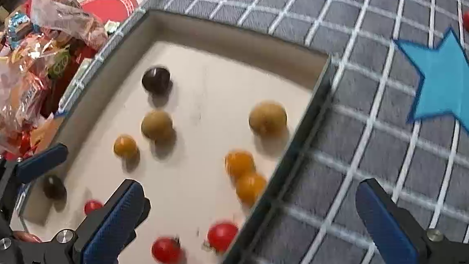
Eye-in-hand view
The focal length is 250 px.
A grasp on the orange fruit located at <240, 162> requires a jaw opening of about 2.0 cm.
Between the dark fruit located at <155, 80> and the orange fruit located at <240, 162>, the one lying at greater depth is the dark fruit.
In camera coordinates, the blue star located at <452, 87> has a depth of 17.3 cm.
